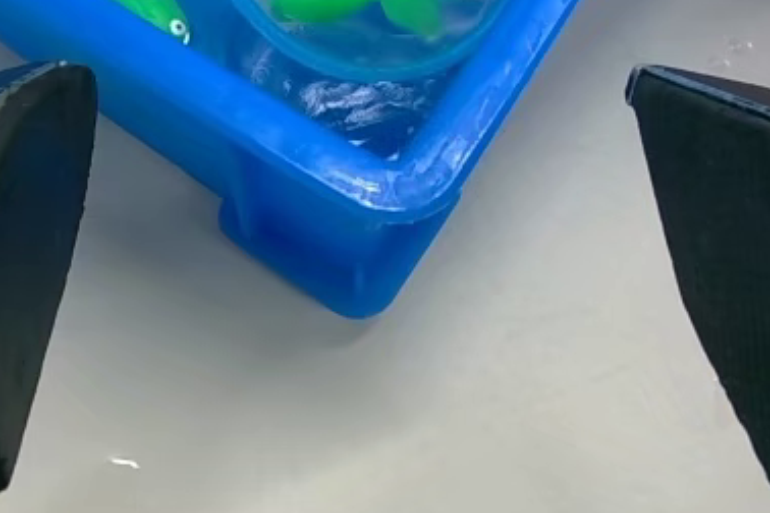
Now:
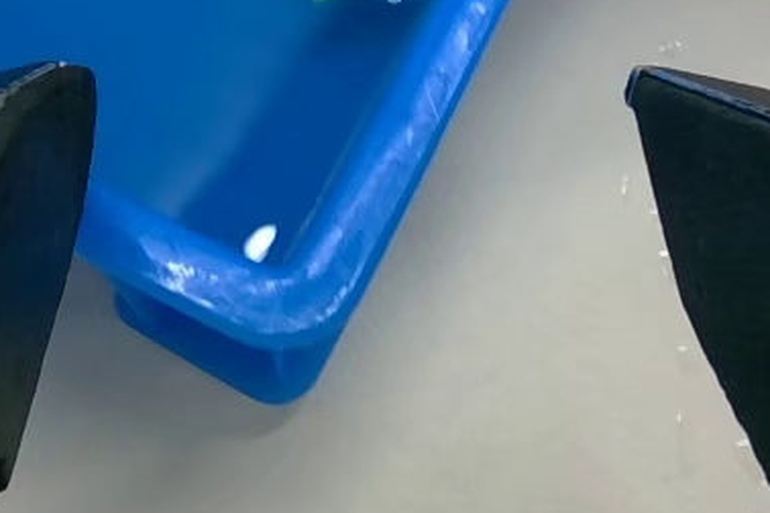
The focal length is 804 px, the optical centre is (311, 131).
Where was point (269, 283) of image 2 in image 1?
moved
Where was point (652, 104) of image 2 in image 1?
on the gripper
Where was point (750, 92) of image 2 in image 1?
on the gripper
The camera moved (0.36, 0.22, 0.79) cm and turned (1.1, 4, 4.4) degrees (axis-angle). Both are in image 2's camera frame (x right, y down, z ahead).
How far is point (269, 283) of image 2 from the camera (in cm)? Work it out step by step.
Same point in image 1: it moved, so can't triangulate
Depth by eye ≈ 10.5 cm
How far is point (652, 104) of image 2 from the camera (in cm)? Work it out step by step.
Same point in image 1: it moves with the camera, so can't triangulate
Depth by eye ≈ 9.4 cm
